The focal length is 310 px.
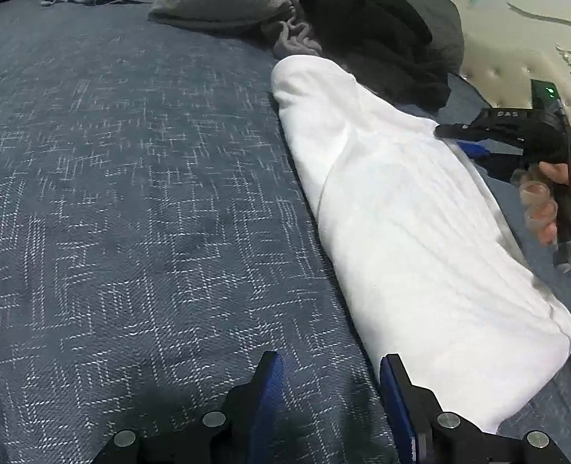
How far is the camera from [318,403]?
126 millimetres

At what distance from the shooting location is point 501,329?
0.17 meters

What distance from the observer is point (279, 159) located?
0.22m

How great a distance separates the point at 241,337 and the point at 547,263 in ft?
1.42

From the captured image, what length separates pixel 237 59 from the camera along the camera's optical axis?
0.32 metres

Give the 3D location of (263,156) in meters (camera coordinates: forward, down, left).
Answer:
(0.211, -0.052, 0.016)

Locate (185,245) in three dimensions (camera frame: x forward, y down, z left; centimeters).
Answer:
(14.6, 0.5, 4.8)

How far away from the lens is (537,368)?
0.15 m

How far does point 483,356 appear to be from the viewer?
14.9cm

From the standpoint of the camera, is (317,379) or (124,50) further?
(124,50)

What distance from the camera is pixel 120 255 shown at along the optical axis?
0.422ft

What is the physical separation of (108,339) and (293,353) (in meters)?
0.09

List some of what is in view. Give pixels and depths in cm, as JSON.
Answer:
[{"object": "bed", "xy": [103, 216], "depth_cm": 13.5}]

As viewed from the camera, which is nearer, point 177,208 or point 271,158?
point 177,208

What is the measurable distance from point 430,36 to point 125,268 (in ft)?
1.90

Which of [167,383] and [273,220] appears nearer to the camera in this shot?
[167,383]

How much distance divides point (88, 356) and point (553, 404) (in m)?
0.33

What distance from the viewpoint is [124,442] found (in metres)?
0.06
